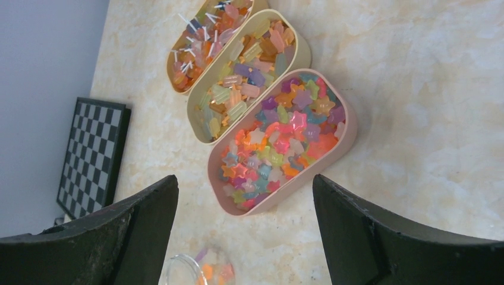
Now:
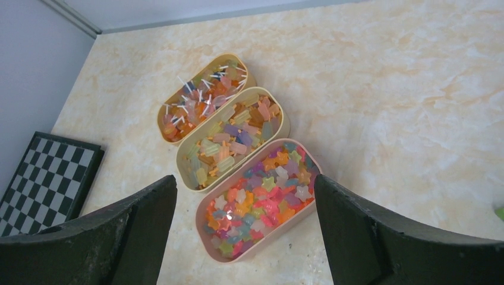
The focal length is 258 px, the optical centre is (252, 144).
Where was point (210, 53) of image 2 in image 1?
out of view
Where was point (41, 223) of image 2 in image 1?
[92, 181]
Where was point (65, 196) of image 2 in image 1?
[104, 156]
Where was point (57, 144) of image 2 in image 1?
[93, 107]
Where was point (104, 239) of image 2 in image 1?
on the gripper
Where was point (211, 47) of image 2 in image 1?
out of view
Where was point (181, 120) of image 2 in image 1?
[189, 66]
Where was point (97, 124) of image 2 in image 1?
[123, 83]
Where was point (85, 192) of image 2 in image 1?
[120, 151]
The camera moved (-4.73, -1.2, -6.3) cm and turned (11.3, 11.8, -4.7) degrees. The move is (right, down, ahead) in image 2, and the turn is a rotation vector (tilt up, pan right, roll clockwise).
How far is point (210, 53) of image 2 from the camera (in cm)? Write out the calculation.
In image 1: out of view, so can't triangulate
Depth: about 53.2 cm
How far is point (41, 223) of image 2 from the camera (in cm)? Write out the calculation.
In image 1: (92, 181)
Lens distortion: small
Corrected for the turn = (92, 181) rotated by (-11.3, -11.8, 4.7) degrees = (-11, 228)
Parallax in x = -11 - 41 = -52 px
Pixels from centre = -11 - 252 = -263 px
Depth = (focal length * move right - pixels from centre * move ahead) / parallax = (258 * (-4.73) - (-263) * (-6.3)) / (-52) = (-1220.34 - 1656.9) / (-52) = -2877.24 / (-52) = 55.3 cm
